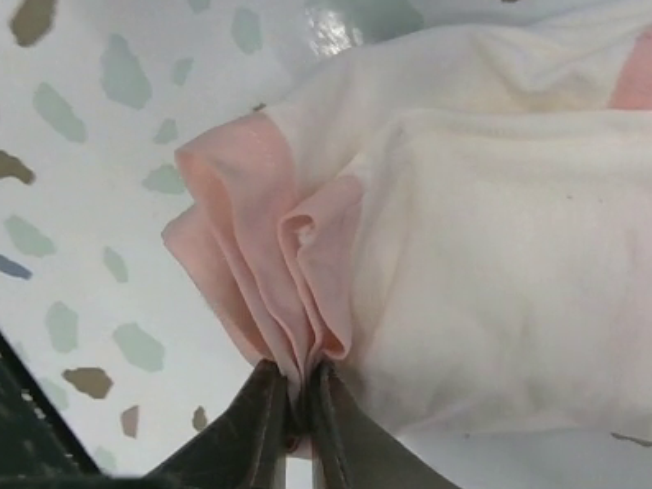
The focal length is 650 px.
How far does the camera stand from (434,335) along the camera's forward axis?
138 mm

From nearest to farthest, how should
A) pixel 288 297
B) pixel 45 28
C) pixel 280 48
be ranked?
pixel 288 297, pixel 280 48, pixel 45 28

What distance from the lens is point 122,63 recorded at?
177 millimetres

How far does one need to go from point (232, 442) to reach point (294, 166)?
6.0 cm

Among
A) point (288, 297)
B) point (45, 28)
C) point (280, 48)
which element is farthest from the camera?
point (45, 28)

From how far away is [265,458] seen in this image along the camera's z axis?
86mm

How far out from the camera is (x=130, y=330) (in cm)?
20.0

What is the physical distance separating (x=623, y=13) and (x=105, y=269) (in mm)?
152

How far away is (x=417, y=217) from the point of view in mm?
138

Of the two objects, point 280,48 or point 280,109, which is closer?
point 280,109

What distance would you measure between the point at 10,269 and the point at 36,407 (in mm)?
51

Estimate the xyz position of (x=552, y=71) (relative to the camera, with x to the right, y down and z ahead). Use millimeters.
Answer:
(44, -33, 128)

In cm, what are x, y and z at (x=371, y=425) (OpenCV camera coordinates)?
(0.7, 2.8, 10.0)

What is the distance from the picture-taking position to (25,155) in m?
0.20

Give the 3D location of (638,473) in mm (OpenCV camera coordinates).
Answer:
(75, 55, 153)

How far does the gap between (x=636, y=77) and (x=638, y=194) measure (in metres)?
0.02

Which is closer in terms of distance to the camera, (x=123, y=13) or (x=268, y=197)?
(x=268, y=197)

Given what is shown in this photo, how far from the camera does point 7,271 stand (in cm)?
21.3

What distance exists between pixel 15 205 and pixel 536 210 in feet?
0.52

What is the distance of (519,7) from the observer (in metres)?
0.14

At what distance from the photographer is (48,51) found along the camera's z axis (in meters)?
0.18

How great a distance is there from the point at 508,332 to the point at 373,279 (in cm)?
3.1

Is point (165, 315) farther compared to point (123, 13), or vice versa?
point (165, 315)
